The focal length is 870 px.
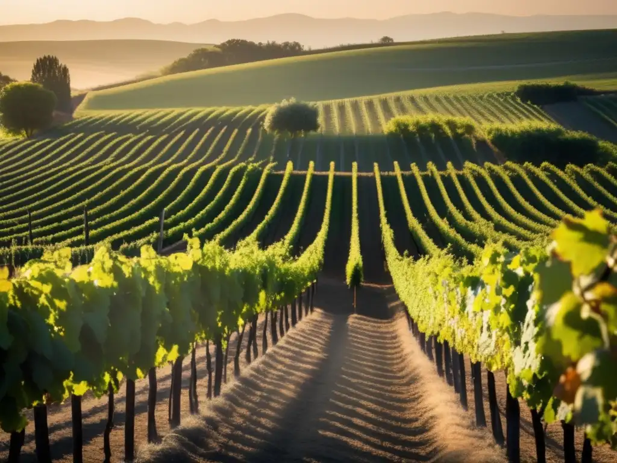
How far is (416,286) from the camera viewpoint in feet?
95.0

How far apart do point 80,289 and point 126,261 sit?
2033 mm

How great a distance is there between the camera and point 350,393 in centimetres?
2131

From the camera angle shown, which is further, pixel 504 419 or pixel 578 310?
pixel 504 419

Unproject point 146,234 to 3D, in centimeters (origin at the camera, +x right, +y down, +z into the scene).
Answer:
(-1049, 21, 5631)

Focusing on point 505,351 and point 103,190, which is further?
point 103,190

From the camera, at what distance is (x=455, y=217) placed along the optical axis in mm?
59812

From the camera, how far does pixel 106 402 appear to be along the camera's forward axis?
20.0 meters

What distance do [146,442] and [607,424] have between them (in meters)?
12.6

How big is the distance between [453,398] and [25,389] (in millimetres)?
12076

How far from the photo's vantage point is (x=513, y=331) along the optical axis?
11461mm

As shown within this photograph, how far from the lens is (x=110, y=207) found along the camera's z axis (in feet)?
211

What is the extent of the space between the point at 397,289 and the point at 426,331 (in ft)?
51.7

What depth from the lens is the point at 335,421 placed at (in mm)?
18156

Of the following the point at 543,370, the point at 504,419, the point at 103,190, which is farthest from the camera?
the point at 103,190

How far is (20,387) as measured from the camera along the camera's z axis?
32.5 feet

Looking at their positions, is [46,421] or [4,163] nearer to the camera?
[46,421]

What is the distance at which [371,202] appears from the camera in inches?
2714

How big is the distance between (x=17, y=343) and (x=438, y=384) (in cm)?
1462

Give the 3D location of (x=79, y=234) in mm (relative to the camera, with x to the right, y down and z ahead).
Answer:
(-14679, 212, 55594)

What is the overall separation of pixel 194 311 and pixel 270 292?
928 cm

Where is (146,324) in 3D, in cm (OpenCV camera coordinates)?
(-263, 151, 1412)

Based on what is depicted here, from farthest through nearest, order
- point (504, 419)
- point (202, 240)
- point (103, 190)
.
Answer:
point (103, 190), point (202, 240), point (504, 419)
